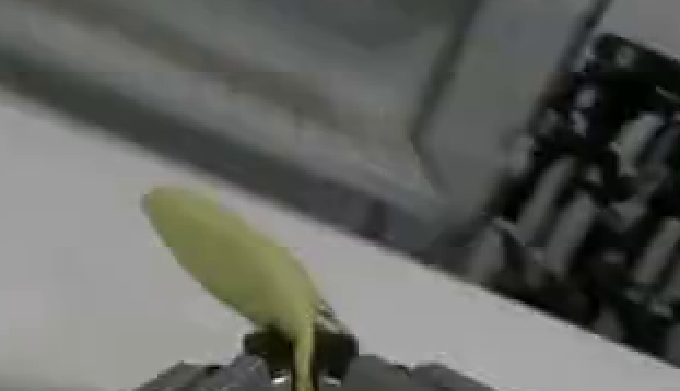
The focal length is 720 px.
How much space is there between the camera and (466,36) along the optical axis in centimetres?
132.4

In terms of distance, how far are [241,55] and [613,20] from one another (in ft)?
2.764

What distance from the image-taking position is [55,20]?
1053 mm

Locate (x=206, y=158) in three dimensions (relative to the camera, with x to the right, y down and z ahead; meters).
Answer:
(-0.264, -0.073, 1.394)

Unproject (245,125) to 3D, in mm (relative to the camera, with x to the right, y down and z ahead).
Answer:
(-138, -101, 1031)

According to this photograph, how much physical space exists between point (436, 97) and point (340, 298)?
35.05 inches

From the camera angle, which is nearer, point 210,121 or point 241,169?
point 210,121

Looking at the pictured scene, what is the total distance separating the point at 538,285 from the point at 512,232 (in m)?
0.158

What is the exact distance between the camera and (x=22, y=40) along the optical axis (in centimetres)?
95.8

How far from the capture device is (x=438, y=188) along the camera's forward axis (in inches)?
45.25

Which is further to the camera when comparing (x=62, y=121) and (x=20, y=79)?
(x=20, y=79)

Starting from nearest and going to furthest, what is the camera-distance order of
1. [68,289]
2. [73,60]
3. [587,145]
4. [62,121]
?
[68,289]
[62,121]
[73,60]
[587,145]

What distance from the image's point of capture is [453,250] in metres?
1.057

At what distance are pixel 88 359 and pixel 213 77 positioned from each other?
34.58 inches

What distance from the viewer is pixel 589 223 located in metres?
1.205

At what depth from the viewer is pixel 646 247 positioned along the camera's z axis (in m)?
1.325

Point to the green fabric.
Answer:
[243,271]

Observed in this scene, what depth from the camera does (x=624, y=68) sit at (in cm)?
124.8
